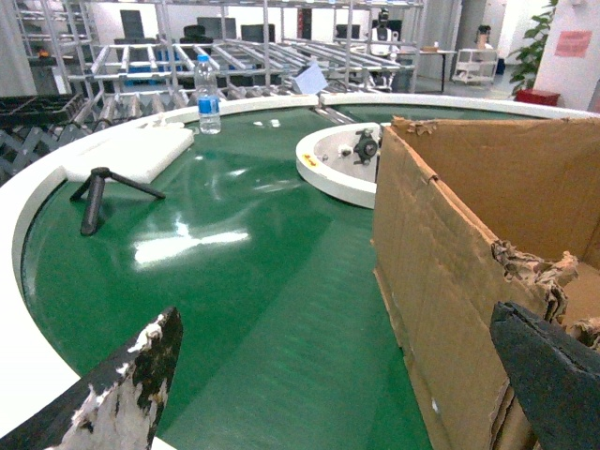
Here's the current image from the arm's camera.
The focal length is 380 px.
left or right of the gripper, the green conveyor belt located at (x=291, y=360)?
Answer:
left
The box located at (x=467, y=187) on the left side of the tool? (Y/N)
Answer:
N
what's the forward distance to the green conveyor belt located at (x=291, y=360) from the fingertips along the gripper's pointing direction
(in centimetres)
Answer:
19.3
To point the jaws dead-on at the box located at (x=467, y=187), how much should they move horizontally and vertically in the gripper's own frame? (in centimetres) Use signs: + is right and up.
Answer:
[18.7, -11.5]
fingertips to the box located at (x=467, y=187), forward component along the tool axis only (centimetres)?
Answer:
35.0
